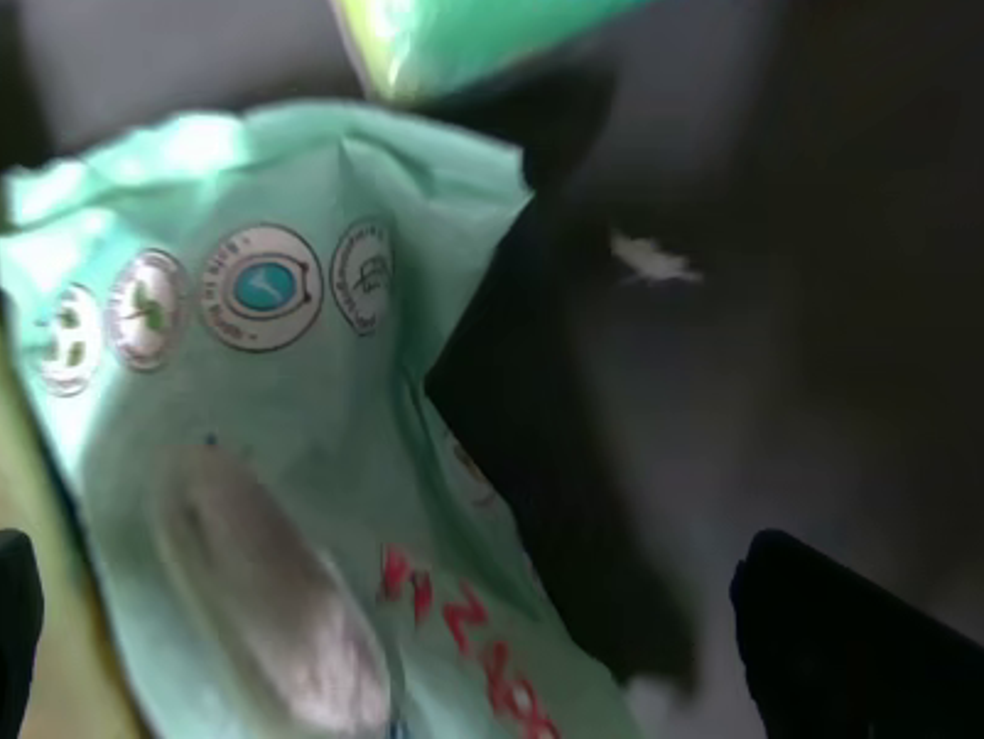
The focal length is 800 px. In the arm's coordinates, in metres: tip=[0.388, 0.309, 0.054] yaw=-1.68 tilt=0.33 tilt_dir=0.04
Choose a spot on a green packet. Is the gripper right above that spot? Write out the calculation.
Green packet: at (241, 259)
Spot straight below the gripper: (373, 580)
Gap right in the image ≈ -0.016 m
Gap up in the image ≈ 0.037 m
Image right, in the arm's axes = (cos(yaw), sin(yaw)) = (cos(-1.68), sin(-1.68)) = (-0.109, -0.994)
Image up, in the arm's axes = (-sin(yaw), cos(yaw)) = (0.994, -0.109)
Move = gap right * image right + gap up * image up = -0.016 * (-0.109, -0.994) + 0.037 * (0.994, -0.109) = (0.039, 0.012) m
Goal = tip + move = (0.388, 0.309) + (0.039, 0.012) = (0.427, 0.321) m
Length of the move = sqrt(0.039^2 + 0.012^2) = 0.041 m
Lined up (within 0.02 m)? 0.041 >= 0.02, so no
